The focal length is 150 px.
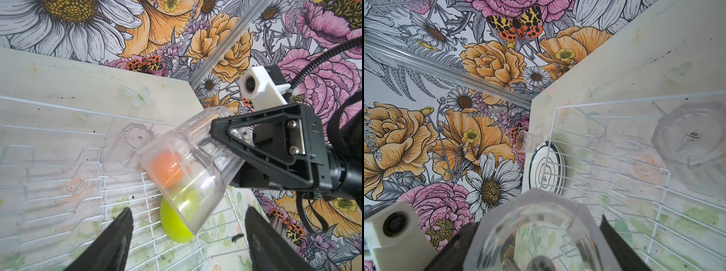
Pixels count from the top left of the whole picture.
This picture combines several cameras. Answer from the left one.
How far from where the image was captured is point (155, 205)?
1.206 ft

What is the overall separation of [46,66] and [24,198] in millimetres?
288

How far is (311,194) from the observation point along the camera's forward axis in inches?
6.02

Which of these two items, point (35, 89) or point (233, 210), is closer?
point (35, 89)

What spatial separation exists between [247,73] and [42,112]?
15.49 inches

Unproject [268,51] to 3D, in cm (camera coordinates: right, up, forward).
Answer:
(35.7, 32.3, 59.3)

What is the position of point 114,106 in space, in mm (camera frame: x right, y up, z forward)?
(-184, 78, 441)

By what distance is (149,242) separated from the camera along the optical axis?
1.050 ft

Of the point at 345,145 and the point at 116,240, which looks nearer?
the point at 116,240

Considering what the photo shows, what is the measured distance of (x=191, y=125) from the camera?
0.465 feet

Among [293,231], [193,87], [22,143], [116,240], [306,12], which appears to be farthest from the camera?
[193,87]

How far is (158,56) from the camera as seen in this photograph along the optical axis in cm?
59.6

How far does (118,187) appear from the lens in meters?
0.341

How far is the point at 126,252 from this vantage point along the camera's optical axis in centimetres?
8.8

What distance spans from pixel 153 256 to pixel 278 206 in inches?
23.33

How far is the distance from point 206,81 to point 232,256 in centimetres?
70.0

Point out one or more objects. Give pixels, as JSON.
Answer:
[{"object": "held tumbler", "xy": [185, 178]}]

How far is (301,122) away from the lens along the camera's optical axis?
0.128 meters
